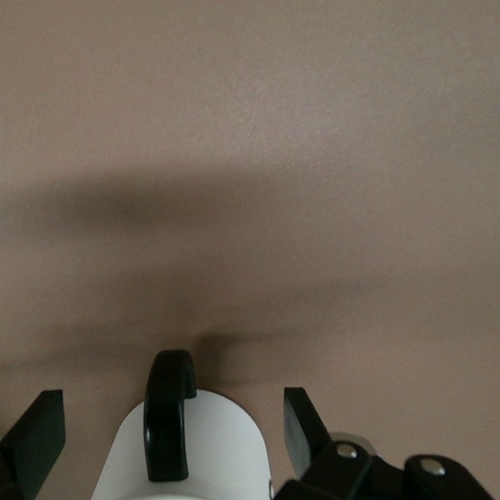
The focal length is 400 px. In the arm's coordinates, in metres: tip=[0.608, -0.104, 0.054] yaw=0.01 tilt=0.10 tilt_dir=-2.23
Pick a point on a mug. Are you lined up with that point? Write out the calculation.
Mug: at (208, 464)
Where the gripper would land: (173, 398)
Error right in the picture ≈ 0.014 m
Error up in the picture ≈ -0.033 m
Picture right, in the arm's axes = (cos(yaw), sin(yaw)) = (cos(0.01), sin(0.01)) = (1.000, 0.010)
Picture up, in the arm's axes = (-sin(yaw), cos(yaw)) = (-0.010, 1.000)
Move = error right × picture right + error up × picture up = 0.014 × (1.000, 0.010) + (-0.033) × (-0.010, 1.000) = (0.014, -0.033) m
Goal = tip + move = (0.608, -0.104) + (0.014, -0.033) = (0.622, -0.137) m
Length of the move = √(0.014² + (-0.033)²) = 0.036 m
Lined up (within 0.02 m)? 0.036 ≥ 0.02, so no
